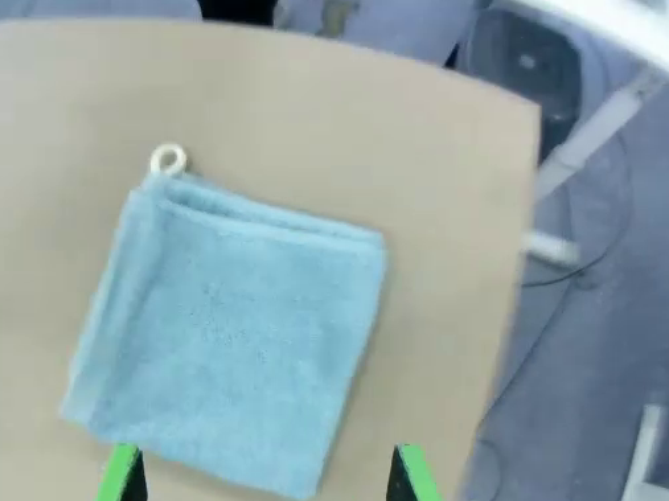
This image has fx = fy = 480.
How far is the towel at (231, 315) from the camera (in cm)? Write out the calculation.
Real size: about 17.3 cm
Edges: (182, 463), (268, 206)
Size in the image = sqrt((268 - 182)^2 + (463 - 206)^2) = 271 px
Distance = focal length * real size / size in the image = 480 * 17.3 / 271 = 30.6 cm
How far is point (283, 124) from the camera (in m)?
0.332
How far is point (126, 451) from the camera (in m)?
0.124
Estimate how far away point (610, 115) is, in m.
0.544
